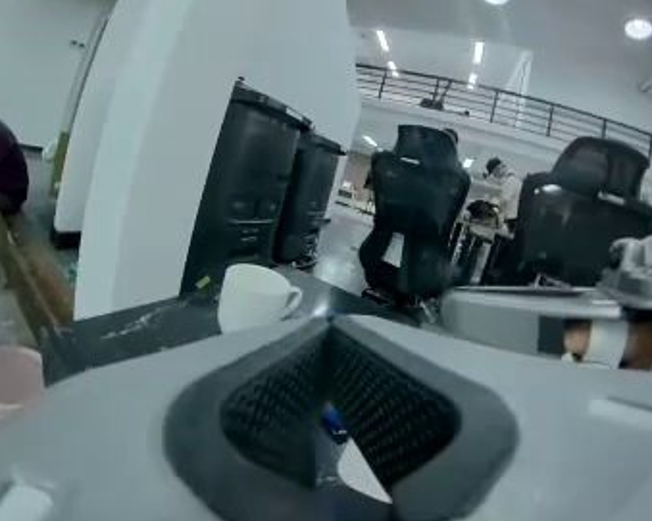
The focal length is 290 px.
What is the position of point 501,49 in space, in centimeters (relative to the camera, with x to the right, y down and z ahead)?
(385.7, -431.3, 452.5)

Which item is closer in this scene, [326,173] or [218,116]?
[218,116]

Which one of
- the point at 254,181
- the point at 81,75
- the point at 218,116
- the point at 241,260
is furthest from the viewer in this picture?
the point at 81,75

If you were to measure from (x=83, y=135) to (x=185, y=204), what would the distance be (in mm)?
943

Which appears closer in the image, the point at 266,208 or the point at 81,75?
the point at 266,208

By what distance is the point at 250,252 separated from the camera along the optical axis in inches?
54.57

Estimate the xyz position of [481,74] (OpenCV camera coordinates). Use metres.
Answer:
(3.607, -4.033, 5.144)

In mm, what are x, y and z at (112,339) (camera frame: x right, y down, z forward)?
(-217, 92, 271)

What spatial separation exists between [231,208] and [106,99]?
81.5cm

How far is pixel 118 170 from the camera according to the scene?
0.602 metres

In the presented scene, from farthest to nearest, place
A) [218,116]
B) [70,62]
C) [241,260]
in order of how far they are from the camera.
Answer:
[70,62]
[241,260]
[218,116]

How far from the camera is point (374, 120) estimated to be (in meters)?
5.420

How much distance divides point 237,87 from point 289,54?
49.72 inches

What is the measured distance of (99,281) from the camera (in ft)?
2.259

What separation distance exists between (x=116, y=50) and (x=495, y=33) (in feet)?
21.650

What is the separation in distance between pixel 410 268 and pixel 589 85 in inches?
279.54

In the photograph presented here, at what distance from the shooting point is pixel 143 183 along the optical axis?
24.01 inches

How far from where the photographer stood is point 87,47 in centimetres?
231.4

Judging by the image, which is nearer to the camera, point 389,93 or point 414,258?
point 414,258

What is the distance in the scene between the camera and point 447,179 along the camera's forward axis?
1.127 meters

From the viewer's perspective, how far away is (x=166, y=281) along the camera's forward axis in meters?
0.824

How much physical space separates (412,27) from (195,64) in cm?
655.6

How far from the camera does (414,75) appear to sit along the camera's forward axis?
5.283 metres
